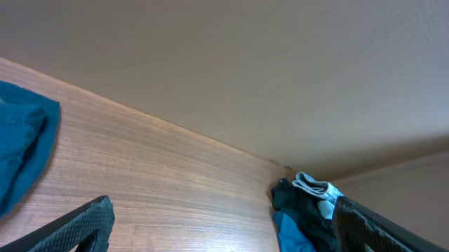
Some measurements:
how far from the cloth @ (29, 110) are the gripper tips right now
Reply in plain English.
Answer:
The distance from the fingertips to the cloth @ (29, 110) is 40.6 cm.
